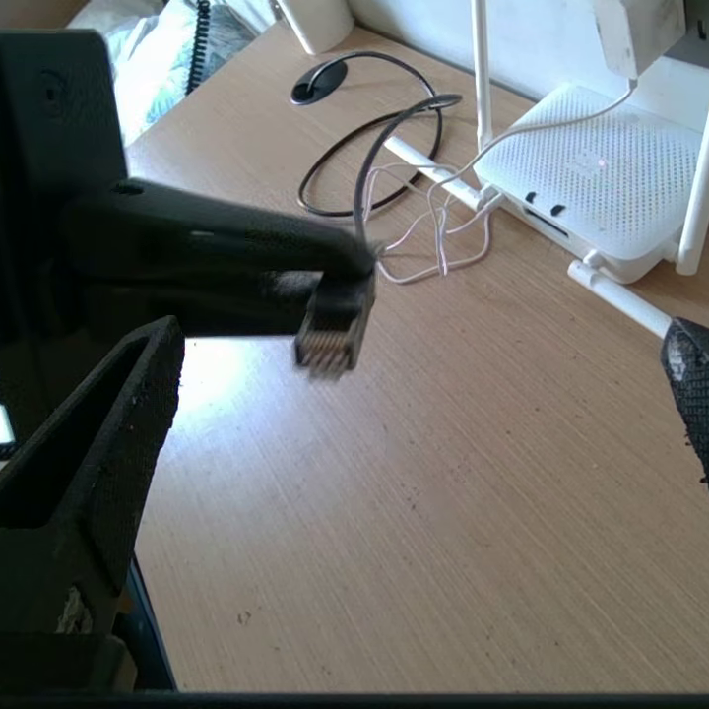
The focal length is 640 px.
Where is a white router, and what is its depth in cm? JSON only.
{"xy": [618, 180], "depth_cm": 45.7}
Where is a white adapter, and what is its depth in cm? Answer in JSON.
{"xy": [631, 37], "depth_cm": 38.7}
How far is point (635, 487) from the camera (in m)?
0.384
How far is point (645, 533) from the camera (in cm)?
37.1
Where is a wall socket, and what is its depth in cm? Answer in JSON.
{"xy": [697, 50], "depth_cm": 40.6}
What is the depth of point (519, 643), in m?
0.370
